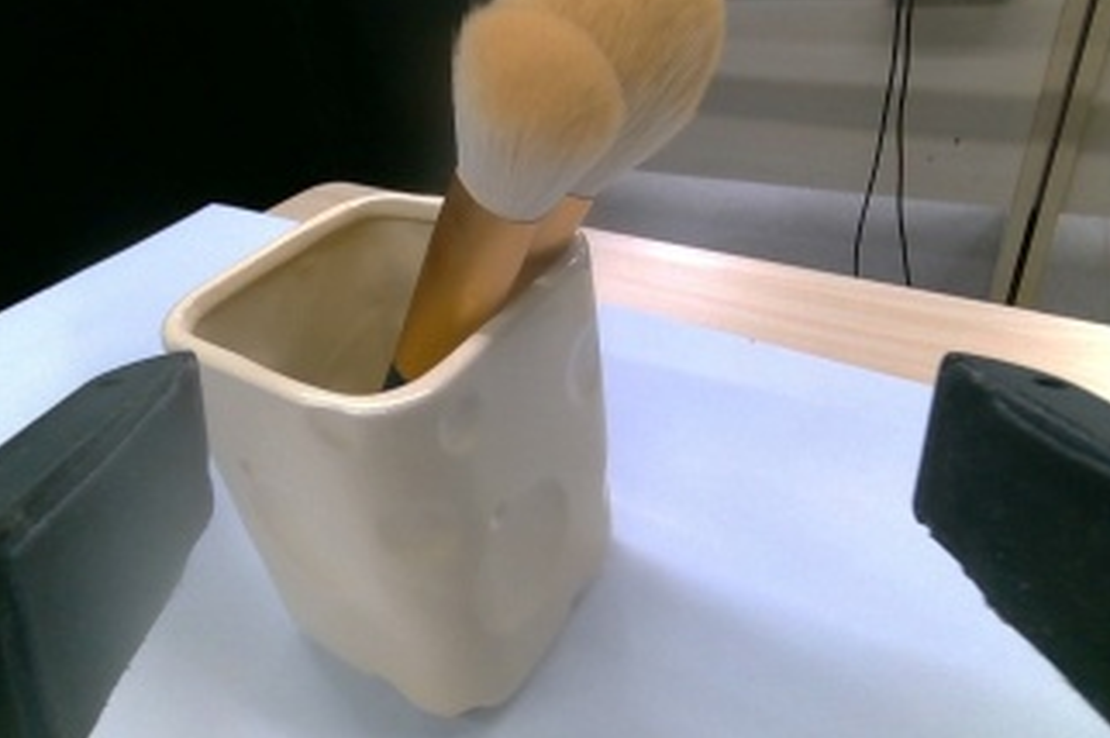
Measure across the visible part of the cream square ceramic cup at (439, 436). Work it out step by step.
Physical size ≈ 13.0 cm
Endpoints: (328, 213), (547, 651)
Apparent size = √((547 − 328)² + (651 − 213)²) = 490 px
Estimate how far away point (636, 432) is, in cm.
27.2
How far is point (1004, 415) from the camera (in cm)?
7.6
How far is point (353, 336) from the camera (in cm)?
22.3
